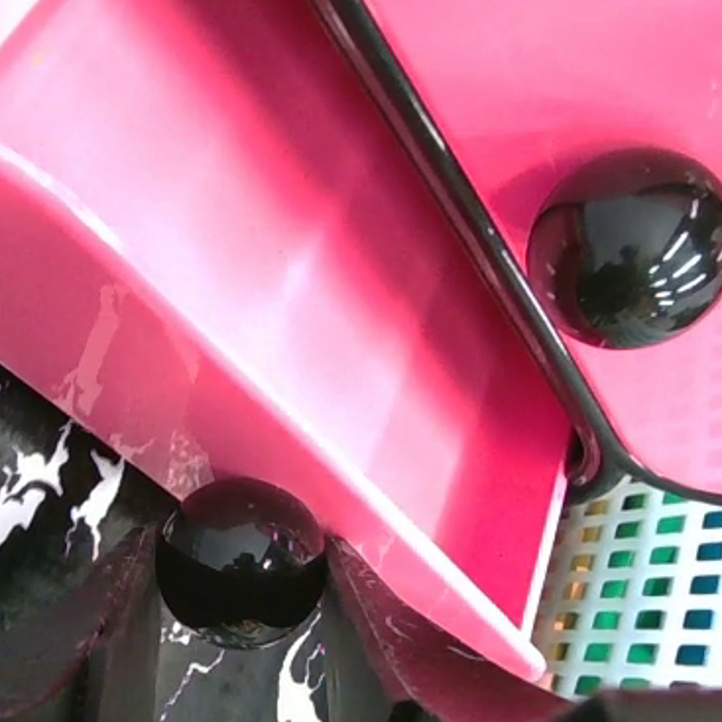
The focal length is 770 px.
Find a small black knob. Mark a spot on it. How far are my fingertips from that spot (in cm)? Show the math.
Where the fingertips would meet: pixel (248, 553), depth ≈ 14.9 cm
Small black knob: pixel (634, 244), depth ≈ 11.1 cm
Ahead = object depth - fingertip depth = 11.1 - 14.9 = -3.8 cm
Right of the fingertips ≈ 5.7 cm
Down from the fingertips ≈ -5.0 cm
Straight-line distance = √(ahead² + right² + down²) = √((-3.8)² + 5.7² + (-5.0)²) = 8.5 cm
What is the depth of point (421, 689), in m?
0.07
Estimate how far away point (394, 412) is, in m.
0.20
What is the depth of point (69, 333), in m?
0.12
